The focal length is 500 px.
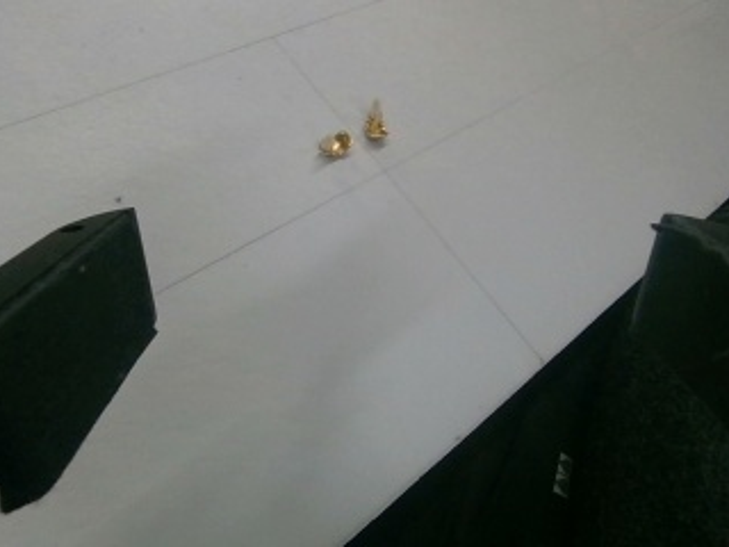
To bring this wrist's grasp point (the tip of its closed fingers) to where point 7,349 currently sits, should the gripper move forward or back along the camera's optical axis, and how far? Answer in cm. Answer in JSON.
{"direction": "back", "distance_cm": 5.1}

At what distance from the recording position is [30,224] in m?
0.176

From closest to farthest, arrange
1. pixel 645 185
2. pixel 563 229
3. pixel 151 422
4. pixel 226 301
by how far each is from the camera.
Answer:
pixel 151 422, pixel 226 301, pixel 563 229, pixel 645 185

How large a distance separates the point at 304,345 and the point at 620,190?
0.183 meters

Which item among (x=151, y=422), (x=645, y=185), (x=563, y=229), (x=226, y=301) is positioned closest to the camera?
(x=151, y=422)

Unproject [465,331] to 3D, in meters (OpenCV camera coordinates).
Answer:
(0.040, 0.023, 0.198)

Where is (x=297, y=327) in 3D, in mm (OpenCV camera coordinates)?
(-25, 20, 183)

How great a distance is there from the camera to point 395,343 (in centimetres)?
18.9

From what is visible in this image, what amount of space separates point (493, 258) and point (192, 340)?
5.03 inches

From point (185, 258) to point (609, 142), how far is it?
0.737ft

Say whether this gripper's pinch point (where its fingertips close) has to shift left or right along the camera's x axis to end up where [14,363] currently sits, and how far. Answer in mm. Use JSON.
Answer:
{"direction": "left", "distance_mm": 45}

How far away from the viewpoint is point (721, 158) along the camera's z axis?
283mm

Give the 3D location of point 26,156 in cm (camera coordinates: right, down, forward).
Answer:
(-12.9, -4.5, 18.7)

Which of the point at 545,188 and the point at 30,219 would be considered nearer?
the point at 30,219

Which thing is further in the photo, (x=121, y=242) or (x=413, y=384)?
(x=413, y=384)

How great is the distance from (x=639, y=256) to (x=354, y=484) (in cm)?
17.2

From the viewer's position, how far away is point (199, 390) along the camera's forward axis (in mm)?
165

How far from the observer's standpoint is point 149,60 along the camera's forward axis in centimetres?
22.0

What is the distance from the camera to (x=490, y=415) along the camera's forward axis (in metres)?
0.187

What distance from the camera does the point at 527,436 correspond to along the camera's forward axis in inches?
8.00

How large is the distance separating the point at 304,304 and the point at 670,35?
31.1 cm

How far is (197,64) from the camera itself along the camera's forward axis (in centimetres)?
22.5

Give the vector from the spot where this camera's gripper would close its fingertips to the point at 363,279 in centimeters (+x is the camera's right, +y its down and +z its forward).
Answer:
(-0.4, 0.7, 9.0)

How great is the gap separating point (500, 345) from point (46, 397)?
0.167 m

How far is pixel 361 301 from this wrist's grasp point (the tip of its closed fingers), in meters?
0.087

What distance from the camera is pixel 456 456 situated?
18.0cm

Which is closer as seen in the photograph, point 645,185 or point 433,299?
point 433,299
